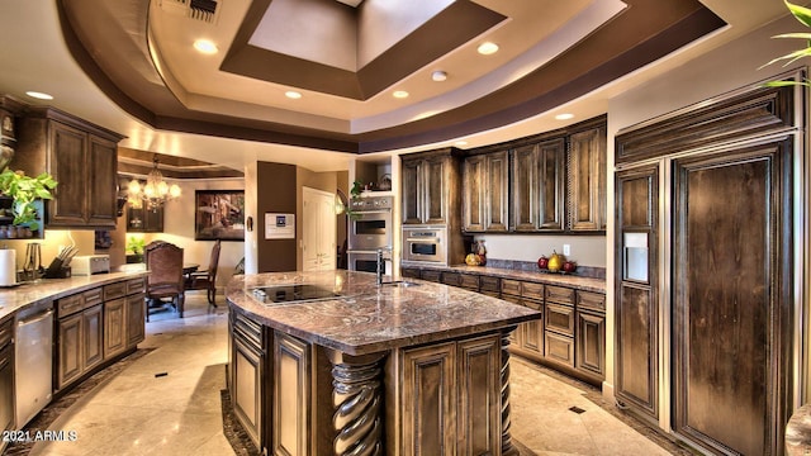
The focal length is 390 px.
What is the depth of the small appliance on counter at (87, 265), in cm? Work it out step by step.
Edge pixels: (70, 266), (110, 263)
Real size: about 38.9 cm
Size in the image = sqrt((110 - 70)^2 + (266 - 263)^2) = 40 px
Distance = focal length * real size / size in the image = 390 * 38.9 / 40 = 379.3 cm
